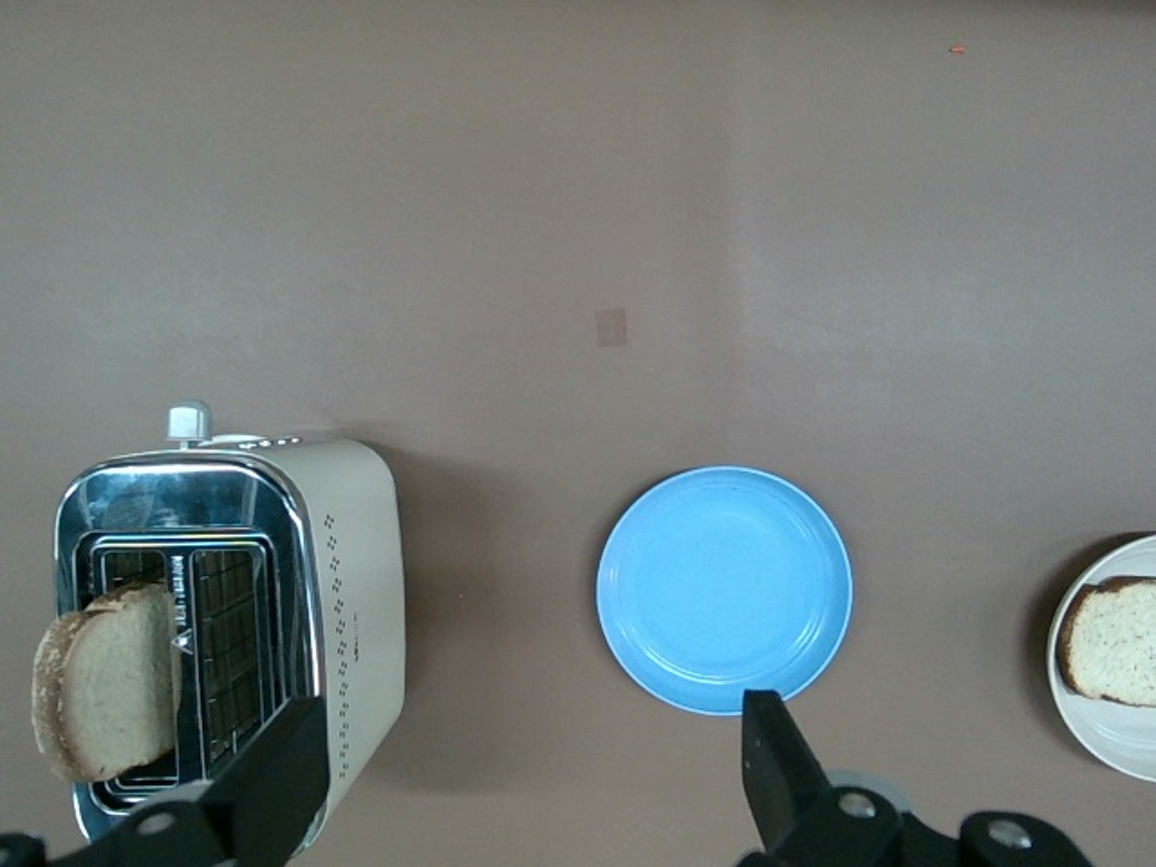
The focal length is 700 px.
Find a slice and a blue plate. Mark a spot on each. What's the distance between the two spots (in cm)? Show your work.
Slice: pixel (1106, 651), depth ≈ 53.8 cm
Blue plate: pixel (725, 569), depth ≈ 56.3 cm
Difference in the image plane ≈ 29.8 cm
Depth difference = 56.3 - 53.8 = 2.5 cm
Straight-line distance = √(difference in the image plane² + depth difference²) = √(29.8² + 2.5²) = 29.9 cm
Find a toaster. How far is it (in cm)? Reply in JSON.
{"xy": [271, 537], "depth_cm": 39.5}
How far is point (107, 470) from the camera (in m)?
0.398
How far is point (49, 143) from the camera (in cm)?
56.8
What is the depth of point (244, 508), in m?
0.393
